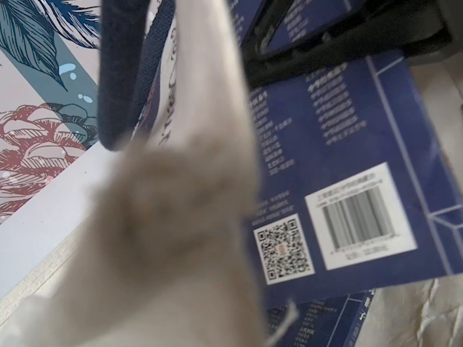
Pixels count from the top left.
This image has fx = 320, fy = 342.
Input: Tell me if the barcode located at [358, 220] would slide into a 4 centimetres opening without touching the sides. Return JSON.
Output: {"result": true}
